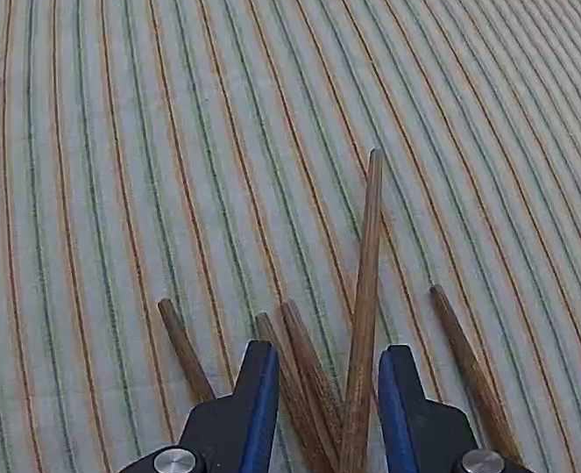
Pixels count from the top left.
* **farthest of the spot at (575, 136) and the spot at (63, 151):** the spot at (575, 136)
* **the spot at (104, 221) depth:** 15.1 cm
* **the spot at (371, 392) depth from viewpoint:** 14.3 cm
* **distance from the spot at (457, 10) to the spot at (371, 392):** 16.7 cm
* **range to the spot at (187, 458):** 8.0 cm
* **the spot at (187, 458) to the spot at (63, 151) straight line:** 11.4 cm
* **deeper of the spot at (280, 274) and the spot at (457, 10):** the spot at (457, 10)
